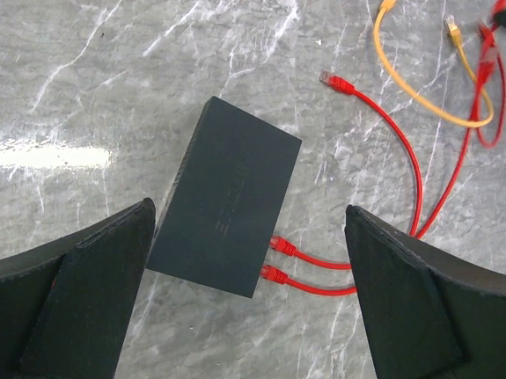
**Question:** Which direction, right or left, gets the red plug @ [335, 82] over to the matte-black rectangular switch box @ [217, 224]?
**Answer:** left

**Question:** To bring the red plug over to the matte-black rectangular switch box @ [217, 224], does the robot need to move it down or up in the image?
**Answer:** down

